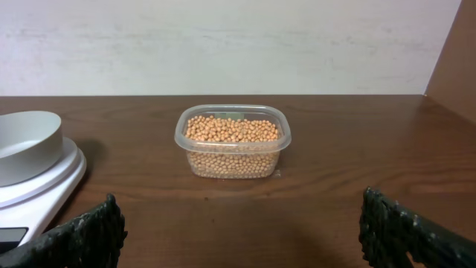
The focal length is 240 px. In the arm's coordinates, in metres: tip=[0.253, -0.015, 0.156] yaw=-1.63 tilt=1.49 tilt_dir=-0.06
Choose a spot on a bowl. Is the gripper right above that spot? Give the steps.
Bowl: pixel (30, 129)
Spot straight below the gripper: below the image
Gap right in the image ≈ -0.278 m
Gap up in the image ≈ 0.218 m
Image right, in the arm's axes = (cos(yaw), sin(yaw)) = (cos(-1.63), sin(-1.63)) = (-0.059, -0.998)
Image up, in the arm's axes = (-sin(yaw), cos(yaw)) = (0.998, -0.059)
Move = gap right × image right + gap up × image up = -0.278 × (-0.059, -0.998) + 0.218 × (0.998, -0.059) = (0.234, 0.265) m
New position = tip + move = (0.253, -0.015) + (0.234, 0.265) = (0.487, 0.250) m
Length of the move = √(0.234² + 0.265²) = 0.354 m
Lined up (within 0.02 m)? 0.354 ≥ 0.02, so no
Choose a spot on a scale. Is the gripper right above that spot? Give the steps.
Scale: pixel (33, 198)
Spot straight below the gripper: below the image
Gap right in the image ≈ -0.233 m
Gap up in the image ≈ 0.136 m
Image right, in the arm's axes = (cos(yaw), sin(yaw)) = (cos(-1.63), sin(-1.63)) = (-0.059, -0.998)
Image up, in the arm's axes = (-sin(yaw), cos(yaw)) = (0.998, -0.059)
Move = gap right × image right + gap up × image up = -0.233 × (-0.059, -0.998) + 0.136 × (0.998, -0.059) = (0.149, 0.225) m
New position = tip + move = (0.253, -0.015) + (0.149, 0.225) = (0.402, 0.210) m
Length of the move = √(0.149² + 0.225²) = 0.270 m
Lined up (within 0.02 m)? 0.270 ≥ 0.02, so no
